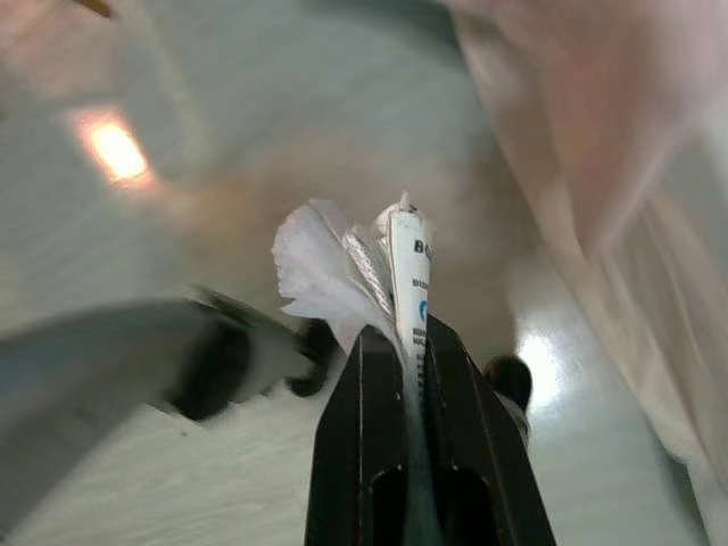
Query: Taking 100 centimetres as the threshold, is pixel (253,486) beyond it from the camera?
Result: Nope
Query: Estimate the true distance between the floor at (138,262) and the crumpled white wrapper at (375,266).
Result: Around 81.7 centimetres
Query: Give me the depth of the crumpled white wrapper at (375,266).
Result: Around 10.3 centimetres
